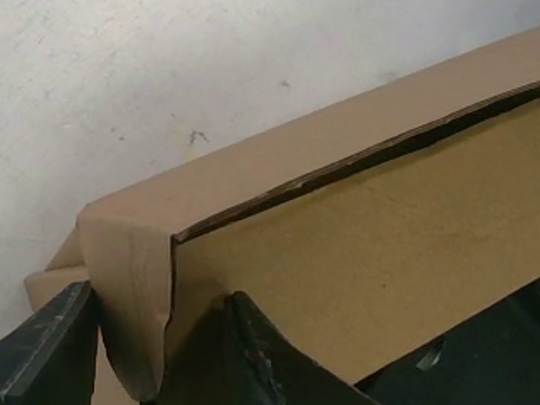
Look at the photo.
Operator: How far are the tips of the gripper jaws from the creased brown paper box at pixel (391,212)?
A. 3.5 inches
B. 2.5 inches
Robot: B
